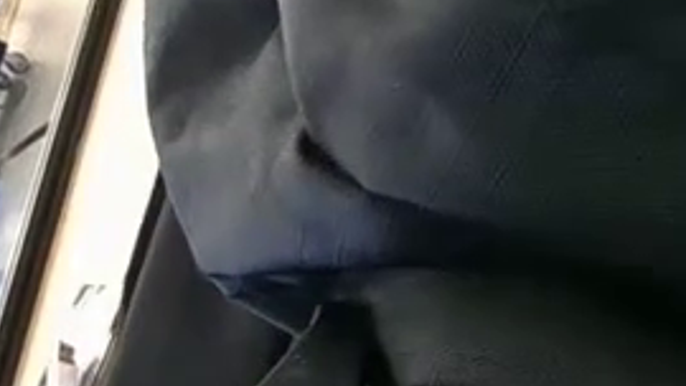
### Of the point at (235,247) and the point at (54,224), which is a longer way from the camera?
Looks like the point at (54,224).

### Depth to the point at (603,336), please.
Its depth is about 3.3 inches.

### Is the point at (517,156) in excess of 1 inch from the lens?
yes

